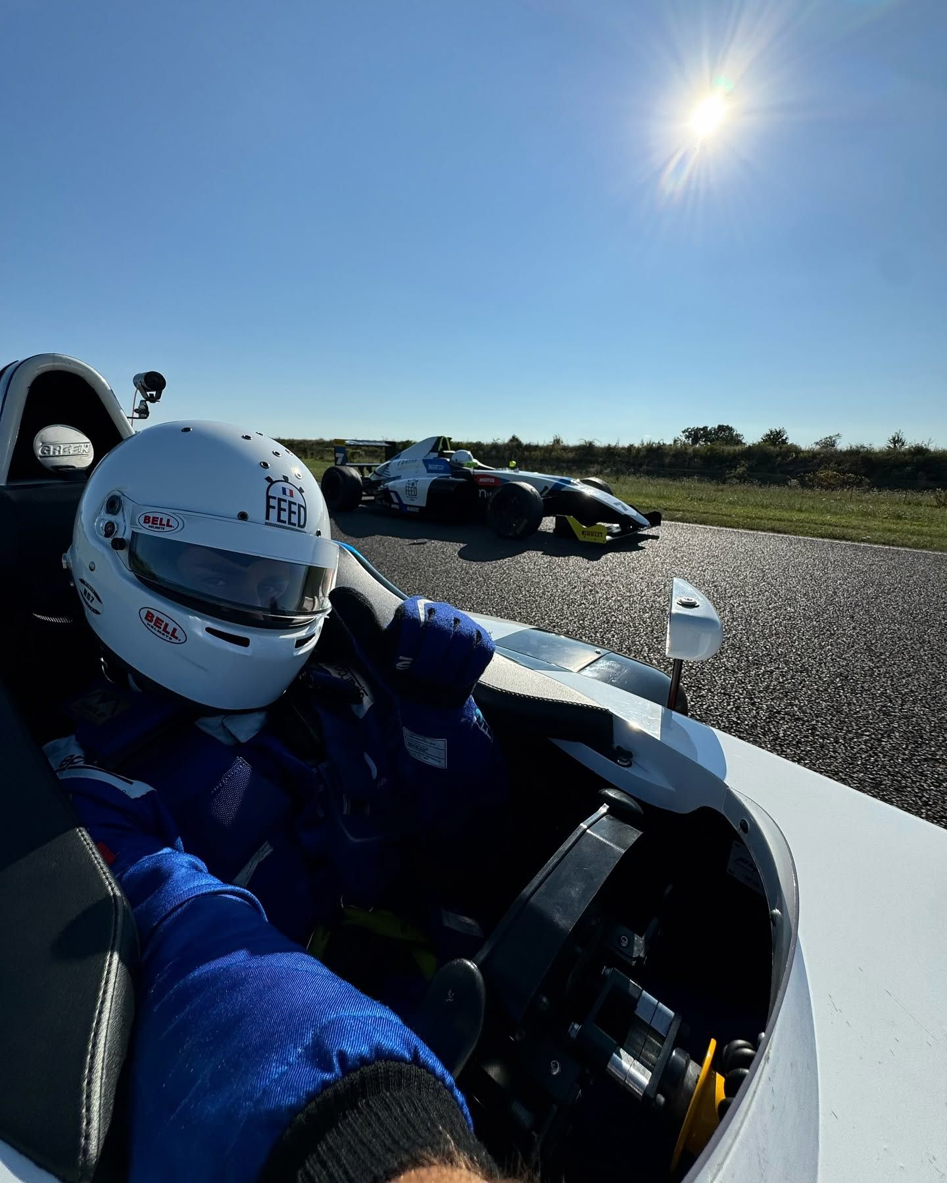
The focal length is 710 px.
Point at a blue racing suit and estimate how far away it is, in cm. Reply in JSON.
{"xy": [341, 786], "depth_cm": 68.0}
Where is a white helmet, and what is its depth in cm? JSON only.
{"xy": [206, 562], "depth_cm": 66.7}
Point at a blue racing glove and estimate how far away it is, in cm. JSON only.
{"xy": [436, 652], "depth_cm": 69.8}
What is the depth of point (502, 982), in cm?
46.9
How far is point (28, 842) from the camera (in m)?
0.446
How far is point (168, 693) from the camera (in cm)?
65.6
